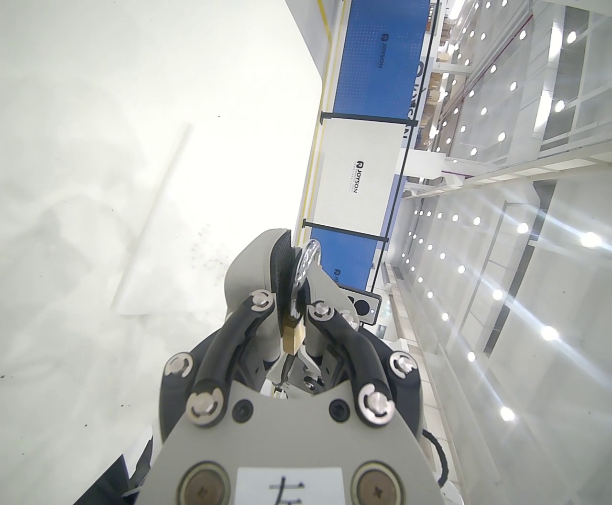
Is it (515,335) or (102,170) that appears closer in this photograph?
(102,170)

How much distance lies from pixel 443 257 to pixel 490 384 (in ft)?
12.189

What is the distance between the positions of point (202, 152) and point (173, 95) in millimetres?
61

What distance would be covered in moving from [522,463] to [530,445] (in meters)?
0.436

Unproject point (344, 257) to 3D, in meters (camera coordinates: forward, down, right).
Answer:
(3.053, 0.062, 0.626)

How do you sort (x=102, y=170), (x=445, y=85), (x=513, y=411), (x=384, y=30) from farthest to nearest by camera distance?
(x=445, y=85), (x=513, y=411), (x=384, y=30), (x=102, y=170)

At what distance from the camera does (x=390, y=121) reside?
8.400 feet

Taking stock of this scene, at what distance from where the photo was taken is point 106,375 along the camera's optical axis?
0.209 m

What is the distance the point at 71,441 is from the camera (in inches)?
7.31

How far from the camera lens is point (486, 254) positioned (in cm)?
609.3

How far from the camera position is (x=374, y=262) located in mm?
3097

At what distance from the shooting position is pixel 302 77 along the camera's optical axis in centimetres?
44.3

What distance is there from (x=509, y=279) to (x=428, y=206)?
3770 mm

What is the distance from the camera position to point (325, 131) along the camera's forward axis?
111.75 inches

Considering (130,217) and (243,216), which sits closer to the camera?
(130,217)

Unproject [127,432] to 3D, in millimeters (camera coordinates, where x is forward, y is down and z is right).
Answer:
(255, 214, -203)

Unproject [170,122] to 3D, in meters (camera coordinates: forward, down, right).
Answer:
(0.203, -0.119, -0.116)

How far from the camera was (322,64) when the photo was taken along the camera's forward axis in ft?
7.793

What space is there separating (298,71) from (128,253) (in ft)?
1.413

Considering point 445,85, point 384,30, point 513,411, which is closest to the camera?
point 384,30

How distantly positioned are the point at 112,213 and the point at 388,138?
9.864 feet

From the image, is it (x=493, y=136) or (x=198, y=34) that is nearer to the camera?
(x=198, y=34)

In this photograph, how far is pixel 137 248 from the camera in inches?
8.12
